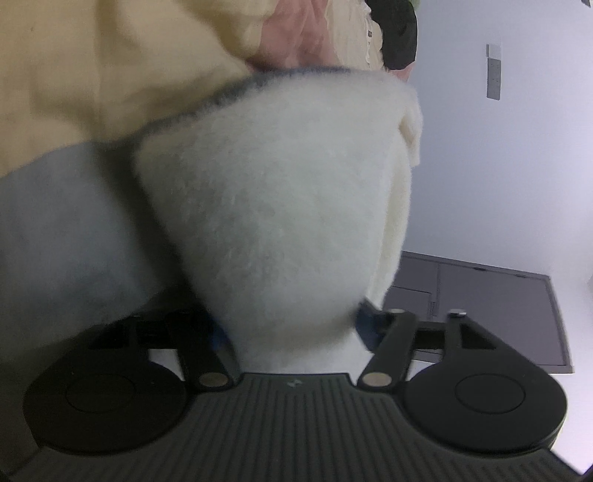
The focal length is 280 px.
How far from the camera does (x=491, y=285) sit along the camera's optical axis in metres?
1.73

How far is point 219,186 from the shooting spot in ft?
0.28

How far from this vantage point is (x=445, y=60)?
1262 millimetres

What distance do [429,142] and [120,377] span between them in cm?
191.2

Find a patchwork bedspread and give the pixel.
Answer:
(92, 74)

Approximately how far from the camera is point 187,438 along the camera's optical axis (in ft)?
0.13

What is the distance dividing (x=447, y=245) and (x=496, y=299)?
23.13 inches

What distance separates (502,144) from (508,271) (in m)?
1.06

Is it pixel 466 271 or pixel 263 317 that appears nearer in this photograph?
pixel 263 317

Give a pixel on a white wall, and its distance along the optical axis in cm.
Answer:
(500,178), 150.6 cm

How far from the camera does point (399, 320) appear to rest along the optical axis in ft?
0.31

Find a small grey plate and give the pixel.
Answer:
(494, 70)

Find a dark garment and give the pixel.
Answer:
[398, 35]

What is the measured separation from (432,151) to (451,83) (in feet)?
1.60

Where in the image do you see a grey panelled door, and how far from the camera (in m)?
(481, 307), 1.584 m

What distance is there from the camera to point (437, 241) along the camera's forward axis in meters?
1.98

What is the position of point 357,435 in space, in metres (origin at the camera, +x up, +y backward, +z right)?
(-0.039, -0.043, 0.011)

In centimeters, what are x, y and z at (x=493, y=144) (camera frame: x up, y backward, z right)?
(60.3, -141.1, 125.2)

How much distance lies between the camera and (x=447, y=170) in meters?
1.66

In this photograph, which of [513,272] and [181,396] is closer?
[181,396]

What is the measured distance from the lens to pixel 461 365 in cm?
6.0

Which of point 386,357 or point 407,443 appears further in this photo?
point 386,357
